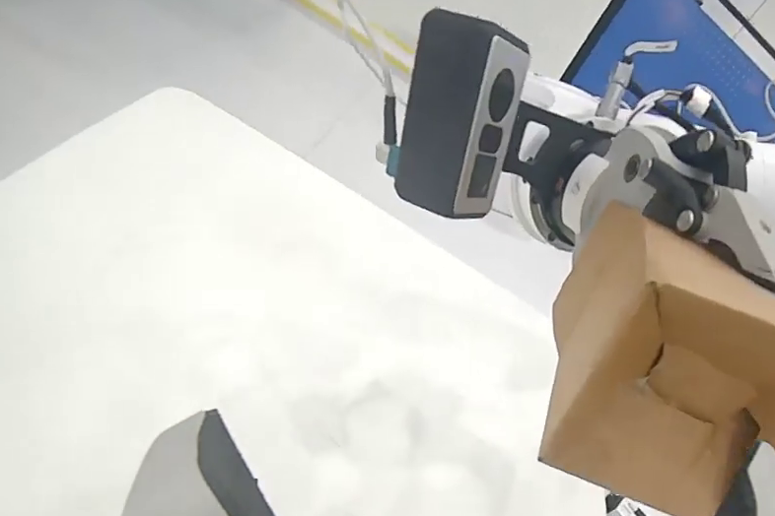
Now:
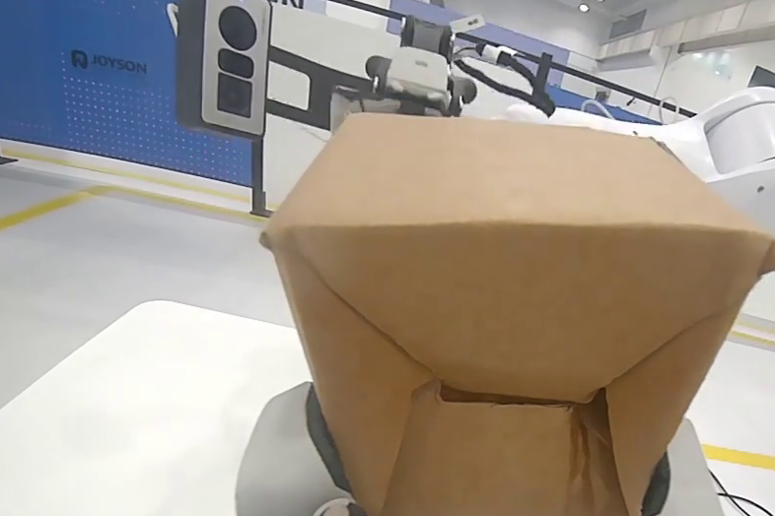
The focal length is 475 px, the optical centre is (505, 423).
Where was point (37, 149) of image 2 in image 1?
out of view
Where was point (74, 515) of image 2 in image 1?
[79, 328]
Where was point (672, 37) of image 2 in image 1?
out of view
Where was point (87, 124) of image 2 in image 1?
out of view
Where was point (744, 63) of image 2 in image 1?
out of view
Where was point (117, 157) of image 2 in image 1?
out of view
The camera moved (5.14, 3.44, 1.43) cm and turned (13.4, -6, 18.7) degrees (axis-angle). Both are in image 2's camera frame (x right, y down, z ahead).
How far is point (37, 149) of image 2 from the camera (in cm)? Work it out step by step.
Same point in image 1: out of view, so can't triangulate
Depth ≈ 240.0 cm
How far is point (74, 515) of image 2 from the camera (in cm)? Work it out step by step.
Same point in image 1: (79, 328)
Lens distortion: too large to triangulate
Depth ≈ 31.0 cm
